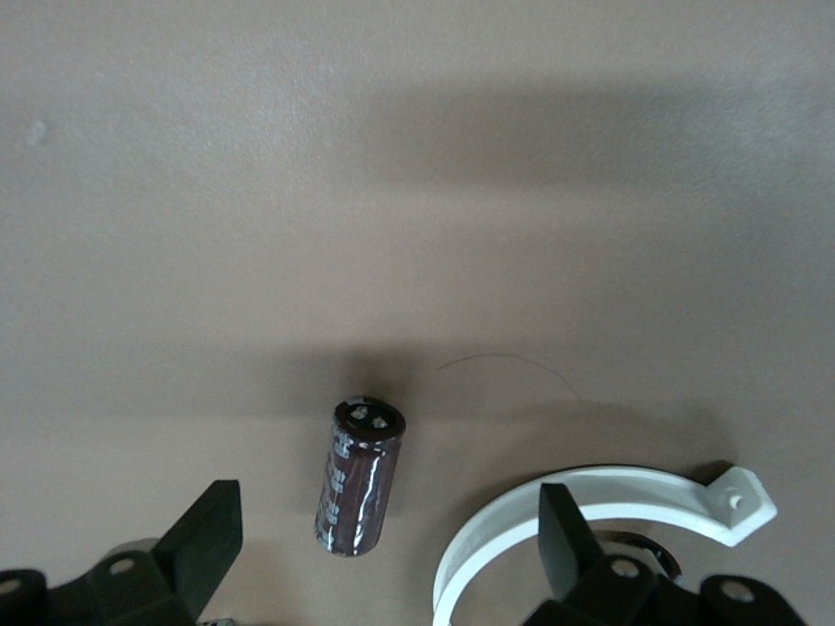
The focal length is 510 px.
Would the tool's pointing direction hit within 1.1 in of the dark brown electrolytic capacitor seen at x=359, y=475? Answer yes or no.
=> yes
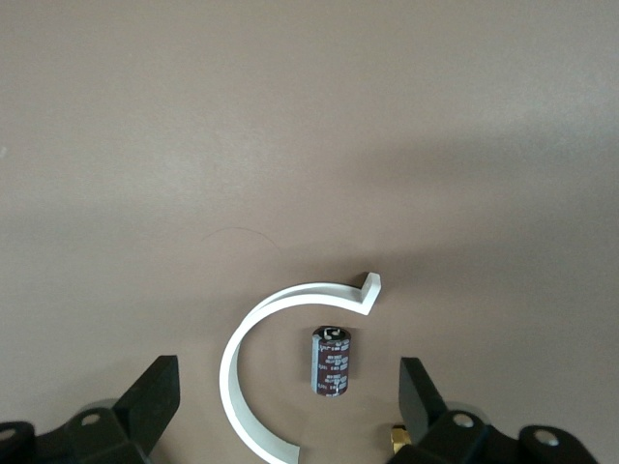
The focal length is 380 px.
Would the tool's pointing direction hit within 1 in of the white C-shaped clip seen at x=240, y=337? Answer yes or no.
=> no
